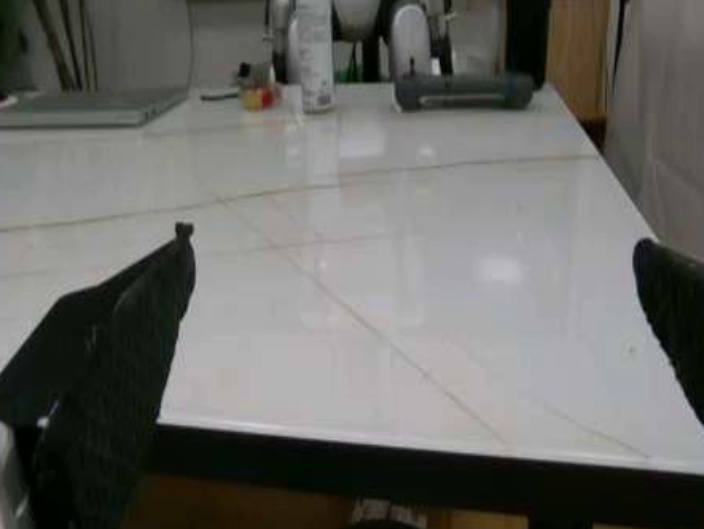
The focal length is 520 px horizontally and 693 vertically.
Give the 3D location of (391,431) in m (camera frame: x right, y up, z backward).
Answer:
(0.022, -0.070, -0.294)

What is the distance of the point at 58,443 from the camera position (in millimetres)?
72

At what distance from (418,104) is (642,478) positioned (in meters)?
0.616

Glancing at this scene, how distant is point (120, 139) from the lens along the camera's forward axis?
792 millimetres

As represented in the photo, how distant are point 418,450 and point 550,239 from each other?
0.235m

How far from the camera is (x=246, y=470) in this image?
321 mm

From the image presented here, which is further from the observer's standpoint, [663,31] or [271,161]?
[663,31]

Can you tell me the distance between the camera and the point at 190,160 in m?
0.697

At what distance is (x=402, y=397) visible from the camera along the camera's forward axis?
315 millimetres

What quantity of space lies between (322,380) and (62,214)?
1.317 ft

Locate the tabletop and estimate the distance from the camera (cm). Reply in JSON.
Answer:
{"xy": [381, 258], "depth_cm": 45.0}

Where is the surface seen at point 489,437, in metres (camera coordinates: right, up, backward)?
(0.076, -0.071, -0.285)

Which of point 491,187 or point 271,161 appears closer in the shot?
point 491,187

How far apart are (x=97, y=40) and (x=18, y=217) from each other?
2574 millimetres

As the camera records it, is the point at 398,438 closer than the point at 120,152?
Yes

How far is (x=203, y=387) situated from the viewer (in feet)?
1.093

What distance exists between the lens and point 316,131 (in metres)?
0.760

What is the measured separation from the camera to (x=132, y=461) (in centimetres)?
9.2
